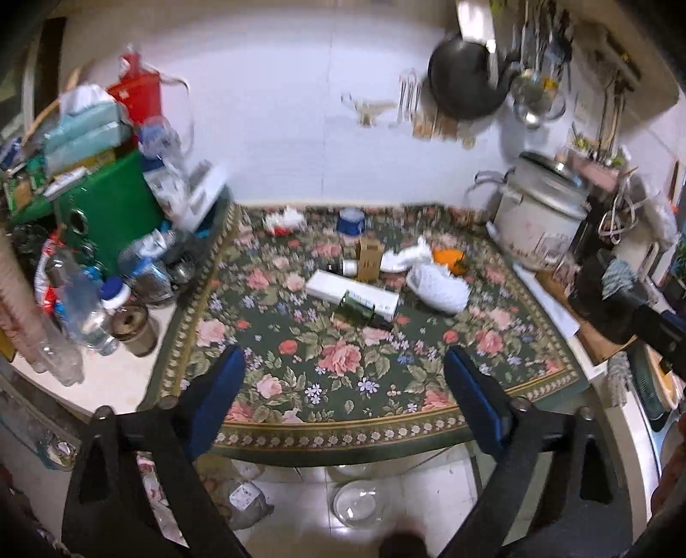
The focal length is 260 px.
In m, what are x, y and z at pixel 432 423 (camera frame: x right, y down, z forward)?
(0.116, 0.192, 0.291)

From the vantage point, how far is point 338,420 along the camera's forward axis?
0.962 ft

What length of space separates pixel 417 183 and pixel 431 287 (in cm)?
36.6

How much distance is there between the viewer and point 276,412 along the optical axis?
11.54 inches

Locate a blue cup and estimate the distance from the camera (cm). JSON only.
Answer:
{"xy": [350, 220], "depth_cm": 60.6}

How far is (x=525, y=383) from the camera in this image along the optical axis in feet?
1.09

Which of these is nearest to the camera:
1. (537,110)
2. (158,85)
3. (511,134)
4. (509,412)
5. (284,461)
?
(509,412)

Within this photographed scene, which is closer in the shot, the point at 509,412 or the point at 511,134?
the point at 509,412

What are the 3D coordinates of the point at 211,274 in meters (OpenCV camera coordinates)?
(-0.264, -0.004, 0.481)

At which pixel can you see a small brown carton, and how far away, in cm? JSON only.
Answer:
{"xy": [370, 256], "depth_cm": 45.9}

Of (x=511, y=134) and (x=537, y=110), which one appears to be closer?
(x=537, y=110)

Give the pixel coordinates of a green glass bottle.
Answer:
(358, 309)

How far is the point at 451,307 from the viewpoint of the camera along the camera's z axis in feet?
1.38

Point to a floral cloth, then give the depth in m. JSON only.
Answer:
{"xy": [343, 360], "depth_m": 0.365}

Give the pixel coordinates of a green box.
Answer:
(107, 207)

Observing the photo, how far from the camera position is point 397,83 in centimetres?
48.3

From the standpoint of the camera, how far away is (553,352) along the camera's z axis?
37.9cm

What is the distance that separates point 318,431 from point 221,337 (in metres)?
0.21

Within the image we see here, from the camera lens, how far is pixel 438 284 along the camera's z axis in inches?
16.44

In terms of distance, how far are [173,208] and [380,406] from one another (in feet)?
1.69

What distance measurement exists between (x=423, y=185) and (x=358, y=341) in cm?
48.1

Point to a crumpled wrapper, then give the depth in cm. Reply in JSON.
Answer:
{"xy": [284, 220], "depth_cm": 57.5}

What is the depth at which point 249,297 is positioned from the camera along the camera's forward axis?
444 mm
